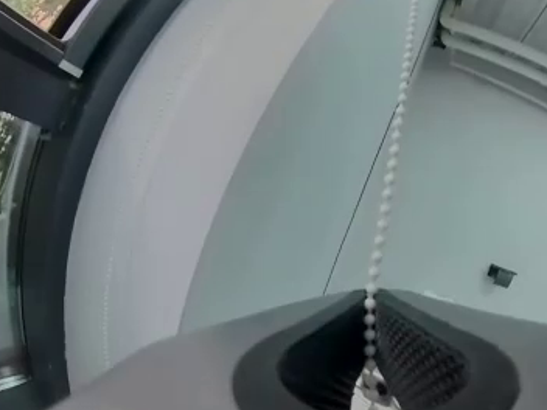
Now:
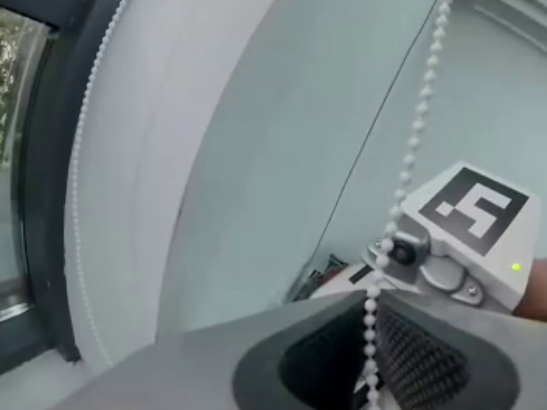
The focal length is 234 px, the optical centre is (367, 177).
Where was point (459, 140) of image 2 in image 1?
[445, 194]
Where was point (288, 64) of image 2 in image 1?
[267, 188]
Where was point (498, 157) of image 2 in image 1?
[489, 206]
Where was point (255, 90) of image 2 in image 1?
[237, 222]
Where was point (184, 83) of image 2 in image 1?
[169, 218]
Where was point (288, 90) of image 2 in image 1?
[269, 208]
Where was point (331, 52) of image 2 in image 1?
[310, 158]
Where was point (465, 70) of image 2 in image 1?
[448, 125]
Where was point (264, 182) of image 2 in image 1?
[254, 286]
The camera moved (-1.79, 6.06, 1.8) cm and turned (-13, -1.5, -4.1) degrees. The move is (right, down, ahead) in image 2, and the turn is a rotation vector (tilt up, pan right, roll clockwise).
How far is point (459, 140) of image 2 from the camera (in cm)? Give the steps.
In image 1: (445, 194)
Lens distortion: small
With the camera's turn undone = (445, 194) rotated by (13, 1.5, 4.1) degrees = (453, 146)
Shift in x = 453 - 459 = -6 px, too small to triangulate
Estimated depth ≈ 167.4 cm
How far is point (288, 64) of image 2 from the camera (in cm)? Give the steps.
In image 1: (267, 188)
Lens distortion: too large to triangulate
Estimated depth ≈ 20.4 cm
